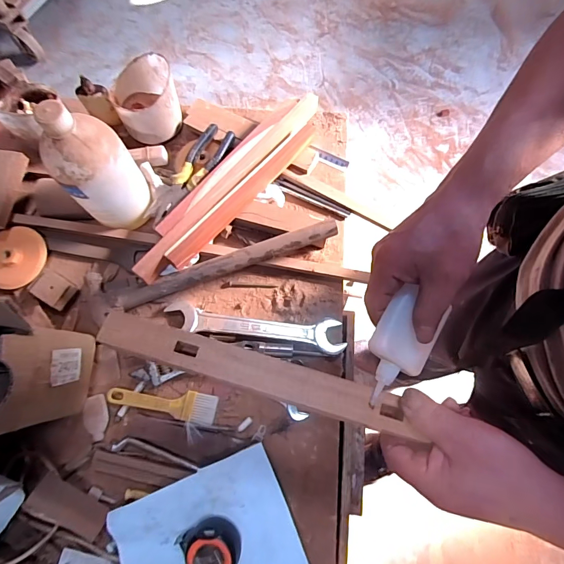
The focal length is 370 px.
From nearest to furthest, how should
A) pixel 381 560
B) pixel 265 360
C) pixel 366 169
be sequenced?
pixel 265 360
pixel 381 560
pixel 366 169

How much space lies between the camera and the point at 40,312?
0.531m

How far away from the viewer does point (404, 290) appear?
304 mm

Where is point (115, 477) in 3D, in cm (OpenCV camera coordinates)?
(-21.2, 25.0, 47.3)

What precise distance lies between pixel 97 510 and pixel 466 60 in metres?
1.898

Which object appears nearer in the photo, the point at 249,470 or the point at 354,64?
the point at 249,470

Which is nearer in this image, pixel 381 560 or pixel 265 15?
pixel 381 560

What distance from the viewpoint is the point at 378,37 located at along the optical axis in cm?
158.0

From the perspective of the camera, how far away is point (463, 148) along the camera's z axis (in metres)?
1.438

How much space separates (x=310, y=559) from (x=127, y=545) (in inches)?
8.63

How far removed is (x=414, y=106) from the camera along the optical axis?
147.8 centimetres

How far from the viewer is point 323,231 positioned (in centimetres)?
51.8

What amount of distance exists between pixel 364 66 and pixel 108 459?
1.637 metres

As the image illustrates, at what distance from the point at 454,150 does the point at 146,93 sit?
1.211 m

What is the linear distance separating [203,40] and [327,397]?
5.576 ft

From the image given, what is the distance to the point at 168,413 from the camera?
0.501 m

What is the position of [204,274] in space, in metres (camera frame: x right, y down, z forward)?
(-0.107, -0.011, 0.514)

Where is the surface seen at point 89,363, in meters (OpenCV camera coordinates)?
(-0.254, 0.108, 0.488)

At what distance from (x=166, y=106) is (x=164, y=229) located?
0.204 metres

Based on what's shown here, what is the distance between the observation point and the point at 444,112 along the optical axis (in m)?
1.468

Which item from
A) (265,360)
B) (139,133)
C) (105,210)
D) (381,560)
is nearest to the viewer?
(265,360)

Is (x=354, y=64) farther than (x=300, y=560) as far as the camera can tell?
Yes

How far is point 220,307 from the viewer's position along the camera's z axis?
545 mm
